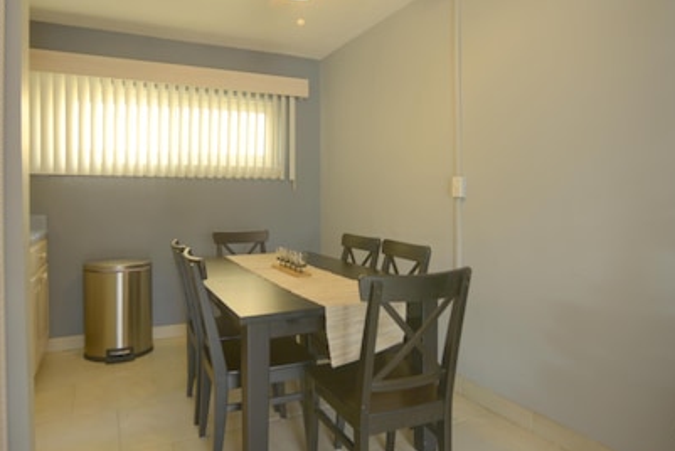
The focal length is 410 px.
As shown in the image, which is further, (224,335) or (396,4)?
(396,4)

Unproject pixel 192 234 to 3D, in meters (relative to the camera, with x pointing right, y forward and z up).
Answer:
(-1.32, 3.61, -0.07)

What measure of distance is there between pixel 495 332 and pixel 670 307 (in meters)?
0.87

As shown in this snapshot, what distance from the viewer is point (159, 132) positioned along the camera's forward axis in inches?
133

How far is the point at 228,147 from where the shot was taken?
368cm

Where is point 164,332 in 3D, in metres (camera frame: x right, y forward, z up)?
(-1.54, 3.52, -0.93)

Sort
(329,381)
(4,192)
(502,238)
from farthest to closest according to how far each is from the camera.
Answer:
(502,238)
(329,381)
(4,192)

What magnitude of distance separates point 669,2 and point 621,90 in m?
0.34

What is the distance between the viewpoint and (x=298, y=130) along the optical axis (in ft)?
13.3

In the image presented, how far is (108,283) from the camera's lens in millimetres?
2912

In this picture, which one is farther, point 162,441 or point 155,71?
point 155,71

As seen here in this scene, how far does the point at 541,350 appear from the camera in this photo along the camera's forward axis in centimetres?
224

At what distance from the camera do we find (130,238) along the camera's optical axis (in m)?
3.37

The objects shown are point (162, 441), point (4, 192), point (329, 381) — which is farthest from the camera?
point (162, 441)

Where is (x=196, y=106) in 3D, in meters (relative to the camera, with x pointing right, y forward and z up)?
(-1.27, 3.51, 1.06)

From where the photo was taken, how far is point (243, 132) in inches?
147

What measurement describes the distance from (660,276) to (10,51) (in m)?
2.60

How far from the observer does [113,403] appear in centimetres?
239

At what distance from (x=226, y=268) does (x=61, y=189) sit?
1776 millimetres

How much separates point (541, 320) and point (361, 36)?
2607 mm

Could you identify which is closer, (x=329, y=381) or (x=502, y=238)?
(x=329, y=381)

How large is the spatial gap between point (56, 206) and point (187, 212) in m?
1.02

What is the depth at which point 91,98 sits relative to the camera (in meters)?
3.13
